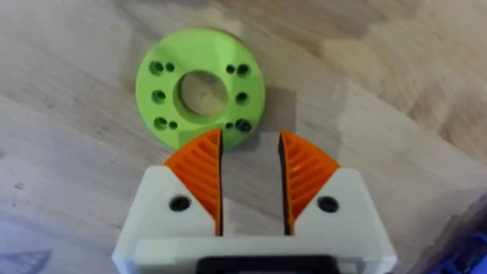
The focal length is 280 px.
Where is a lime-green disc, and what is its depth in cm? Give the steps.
Location: (196, 49)
Opposite edges: (136, 89), (264, 89)
Apparent size = 264 - 136 = 128 px
True size ≈ 8.4 cm
Depth = focal length * true size / apparent size = 280 * 8.4 / 128 = 18.4 cm
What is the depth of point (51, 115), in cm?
20.7
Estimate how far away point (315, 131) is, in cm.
22.2
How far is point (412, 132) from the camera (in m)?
0.226
